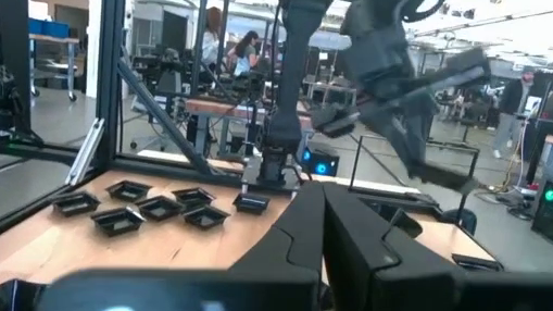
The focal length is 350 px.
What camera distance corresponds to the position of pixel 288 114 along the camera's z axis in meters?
0.699

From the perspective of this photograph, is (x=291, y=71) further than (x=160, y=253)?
Yes

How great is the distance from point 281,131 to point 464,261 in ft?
1.270

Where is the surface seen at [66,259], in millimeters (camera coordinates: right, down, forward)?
(-239, 118, 409)

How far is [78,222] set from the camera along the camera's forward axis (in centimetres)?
49.7

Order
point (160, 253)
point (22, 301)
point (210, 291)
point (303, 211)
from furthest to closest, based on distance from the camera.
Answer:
1. point (160, 253)
2. point (22, 301)
3. point (303, 211)
4. point (210, 291)

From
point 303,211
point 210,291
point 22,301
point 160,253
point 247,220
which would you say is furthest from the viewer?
point 247,220

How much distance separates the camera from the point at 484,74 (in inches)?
14.11

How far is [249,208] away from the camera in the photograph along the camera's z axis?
608 millimetres

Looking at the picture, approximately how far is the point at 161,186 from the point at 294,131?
278 millimetres

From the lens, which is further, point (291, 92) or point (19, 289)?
point (291, 92)

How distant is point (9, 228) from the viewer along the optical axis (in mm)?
466

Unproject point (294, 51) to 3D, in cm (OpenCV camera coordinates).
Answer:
(3.5, -19.8, 66.6)

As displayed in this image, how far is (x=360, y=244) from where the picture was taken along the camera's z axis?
0.227 feet

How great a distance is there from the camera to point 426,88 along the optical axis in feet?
1.167

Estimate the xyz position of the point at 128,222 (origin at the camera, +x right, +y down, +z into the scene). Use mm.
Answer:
(-212, 96, 514)

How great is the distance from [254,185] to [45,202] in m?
0.348

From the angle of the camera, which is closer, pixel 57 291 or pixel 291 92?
pixel 57 291

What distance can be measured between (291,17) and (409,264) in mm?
646

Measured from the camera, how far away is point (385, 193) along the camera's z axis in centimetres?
76.0

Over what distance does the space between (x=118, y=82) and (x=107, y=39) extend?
0.082 meters

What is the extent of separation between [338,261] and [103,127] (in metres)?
0.720

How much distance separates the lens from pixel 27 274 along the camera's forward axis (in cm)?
37.5
